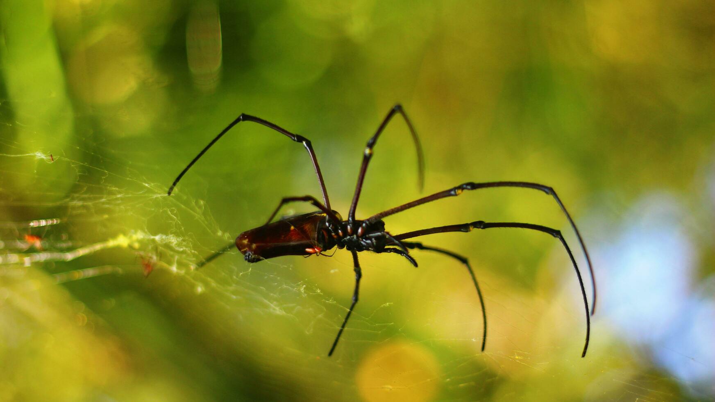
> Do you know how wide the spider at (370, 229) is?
7.5 centimeters
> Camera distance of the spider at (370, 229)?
15.0 centimeters
